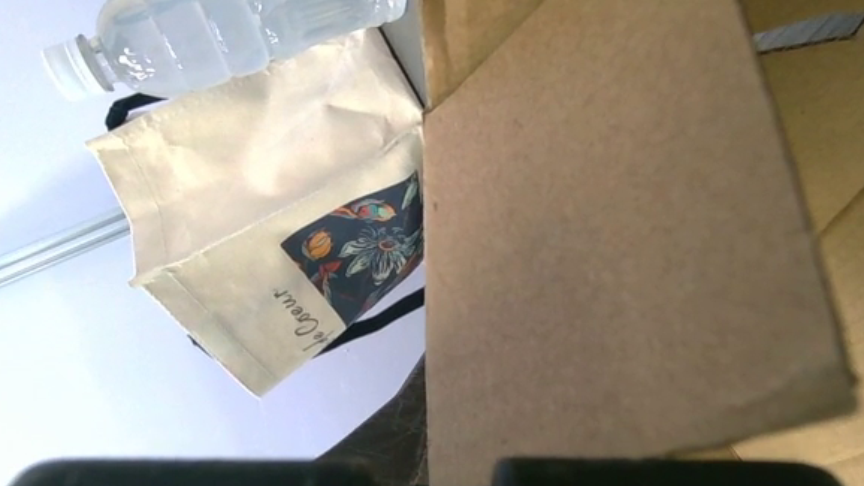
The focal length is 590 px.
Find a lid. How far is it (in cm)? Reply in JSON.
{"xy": [68, 57], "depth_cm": 31.7}
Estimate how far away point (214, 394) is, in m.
0.786
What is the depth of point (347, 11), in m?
0.354
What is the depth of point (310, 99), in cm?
47.5
